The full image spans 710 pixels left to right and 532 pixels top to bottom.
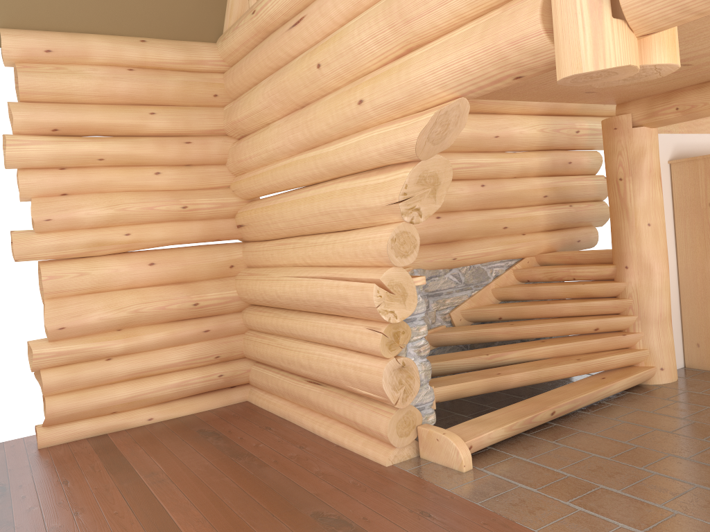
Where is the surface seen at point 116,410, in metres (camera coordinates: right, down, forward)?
(-2.66, 1.62, 6.87)

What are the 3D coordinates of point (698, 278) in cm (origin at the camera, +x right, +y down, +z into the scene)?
(387, 14, 693)

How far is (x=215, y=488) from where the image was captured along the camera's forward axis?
4.95 m

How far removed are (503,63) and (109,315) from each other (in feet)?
16.6

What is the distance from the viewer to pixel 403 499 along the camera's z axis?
4.39 metres

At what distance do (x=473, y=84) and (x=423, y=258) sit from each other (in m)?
3.07

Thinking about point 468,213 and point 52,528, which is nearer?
point 52,528

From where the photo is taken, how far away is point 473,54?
3720 mm

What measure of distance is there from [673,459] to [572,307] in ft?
7.90

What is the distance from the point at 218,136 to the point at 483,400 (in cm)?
437

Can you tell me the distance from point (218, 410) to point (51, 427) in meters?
1.78

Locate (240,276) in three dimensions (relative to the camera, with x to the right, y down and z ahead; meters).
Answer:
(-1.39, 0.13, 7.48)

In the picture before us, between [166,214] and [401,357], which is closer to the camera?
[401,357]

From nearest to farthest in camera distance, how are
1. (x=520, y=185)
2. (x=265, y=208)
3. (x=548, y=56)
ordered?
(x=548, y=56) → (x=265, y=208) → (x=520, y=185)

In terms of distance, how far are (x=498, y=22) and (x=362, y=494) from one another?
132 inches

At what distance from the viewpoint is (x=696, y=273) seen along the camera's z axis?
694 cm

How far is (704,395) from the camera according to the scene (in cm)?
605

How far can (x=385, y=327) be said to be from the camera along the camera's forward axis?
5.03 m

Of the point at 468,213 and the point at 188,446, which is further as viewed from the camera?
the point at 468,213

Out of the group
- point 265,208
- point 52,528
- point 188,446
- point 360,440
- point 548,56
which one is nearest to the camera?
point 548,56

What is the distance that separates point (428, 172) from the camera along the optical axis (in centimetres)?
469

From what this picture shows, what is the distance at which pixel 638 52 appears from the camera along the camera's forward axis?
10.0 ft

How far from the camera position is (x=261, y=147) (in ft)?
21.5
